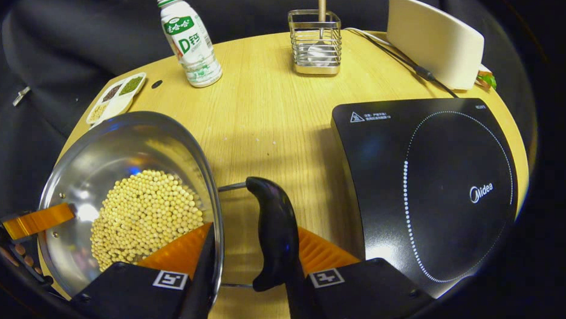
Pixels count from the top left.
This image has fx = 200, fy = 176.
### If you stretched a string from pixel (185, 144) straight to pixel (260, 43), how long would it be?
approx. 36.3 centimeters

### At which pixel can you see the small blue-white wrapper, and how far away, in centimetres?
no small blue-white wrapper in this image

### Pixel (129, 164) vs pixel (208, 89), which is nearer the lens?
pixel (129, 164)

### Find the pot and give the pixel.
(124, 203)

